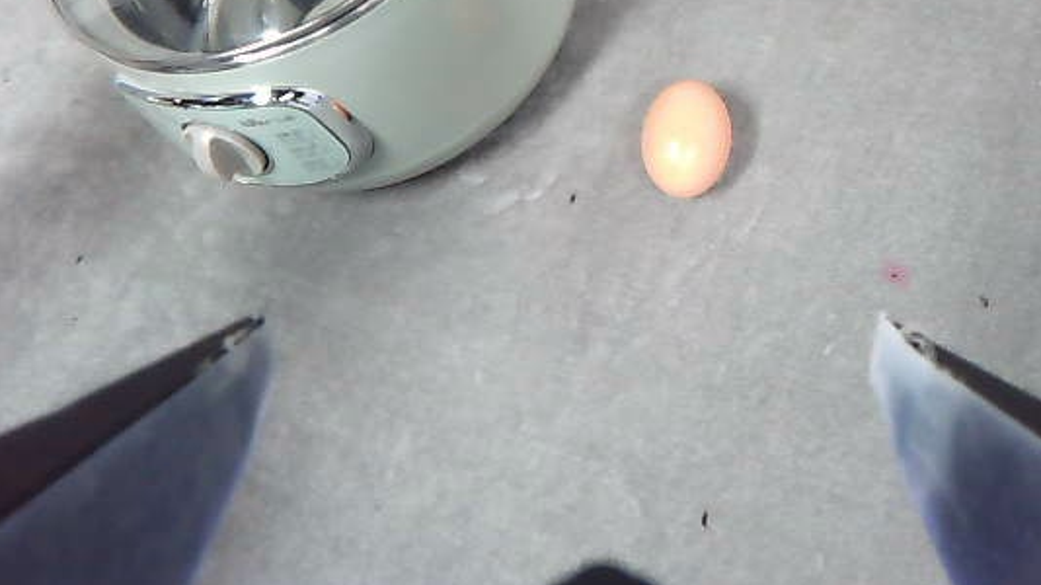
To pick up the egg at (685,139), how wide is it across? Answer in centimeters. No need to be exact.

4 cm

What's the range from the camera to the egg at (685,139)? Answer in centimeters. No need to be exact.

40 cm

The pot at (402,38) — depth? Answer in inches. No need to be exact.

15 in

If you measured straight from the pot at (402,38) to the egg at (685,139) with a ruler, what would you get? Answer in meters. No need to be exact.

0.13 m

